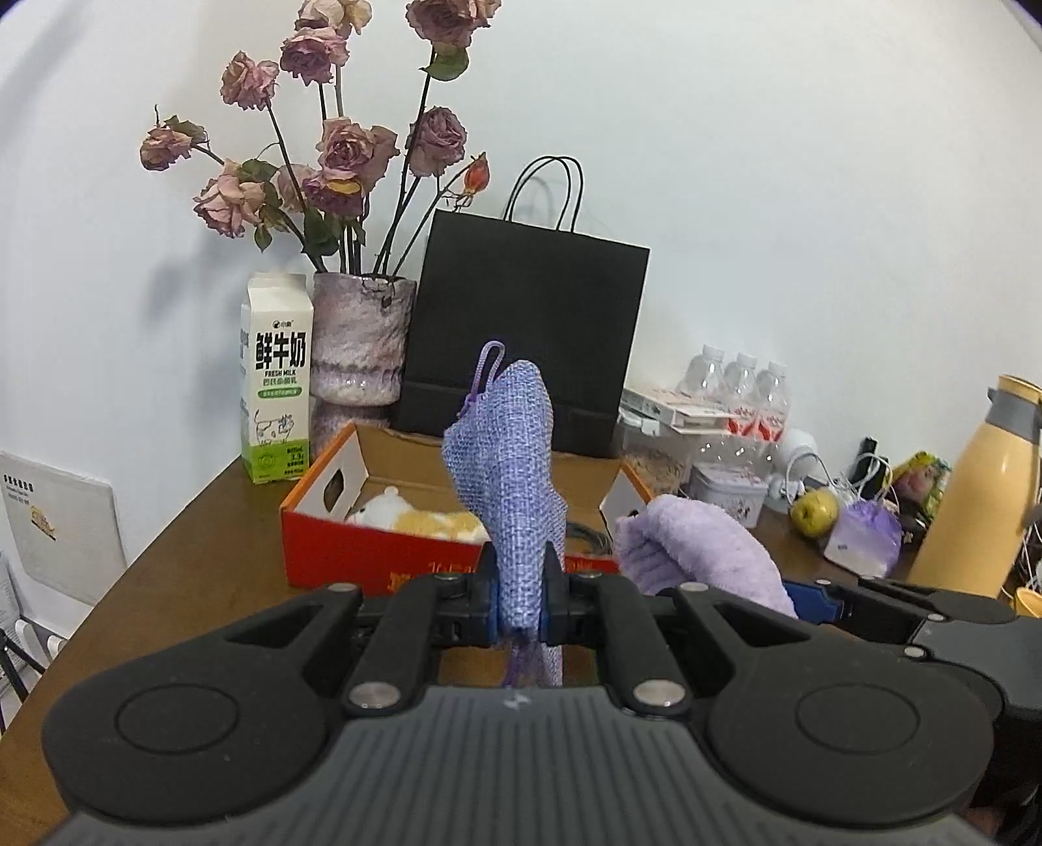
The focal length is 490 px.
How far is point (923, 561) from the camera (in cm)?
43.8
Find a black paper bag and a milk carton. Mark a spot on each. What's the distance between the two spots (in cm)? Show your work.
Black paper bag: at (559, 298), depth ≈ 53.5 cm
Milk carton: at (277, 306), depth ≈ 46.0 cm
Gap across the image ≈ 30.3 cm
Depth gap = 53.5 − 46.0 = 7.5 cm
Total distance = √(gap across the image² + depth gap²) = √(30.3² + 7.5²) = 31.2 cm
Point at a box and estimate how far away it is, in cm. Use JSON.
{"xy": [366, 459], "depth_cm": 55.8}
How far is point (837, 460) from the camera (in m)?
0.77
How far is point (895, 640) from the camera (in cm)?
14.1
